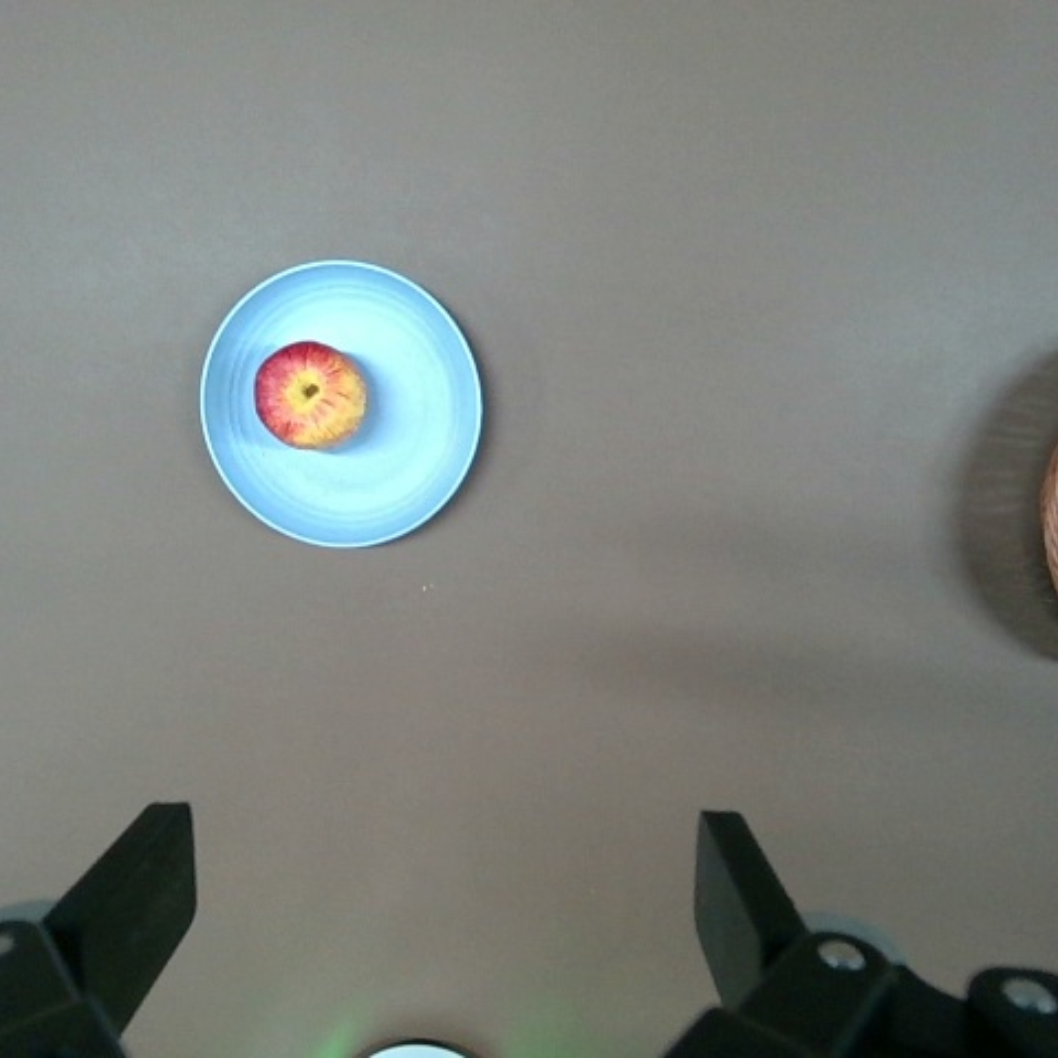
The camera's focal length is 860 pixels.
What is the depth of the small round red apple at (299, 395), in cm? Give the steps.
True span ≈ 7.2 cm
Edge pixels: (254, 395), (364, 395)
Span in pixels = 364 - 254 = 110 px
Distance from the camera = focal length · true span / span in pixels = 860 · 7.2 / 110 = 56.3 cm
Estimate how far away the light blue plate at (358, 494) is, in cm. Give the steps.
True span ≈ 20.0 cm
Edge pixels: (341, 261), (341, 545)
Span in pixels = 545 - 261 = 284 px
Distance from the camera = focal length · true span / span in pixels = 860 · 20.0 / 284 = 60.6 cm
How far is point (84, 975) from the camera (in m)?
0.114
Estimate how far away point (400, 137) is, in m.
0.594
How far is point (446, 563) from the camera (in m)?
0.642
